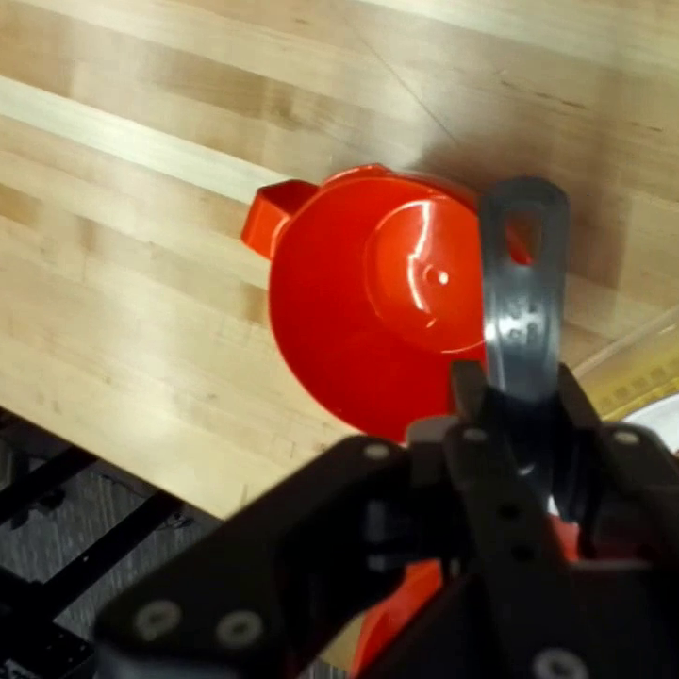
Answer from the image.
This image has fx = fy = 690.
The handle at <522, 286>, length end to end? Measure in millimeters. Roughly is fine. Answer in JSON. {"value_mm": 50}
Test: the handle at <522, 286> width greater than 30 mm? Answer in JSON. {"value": false}
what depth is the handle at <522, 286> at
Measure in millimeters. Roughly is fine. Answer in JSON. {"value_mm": 146}
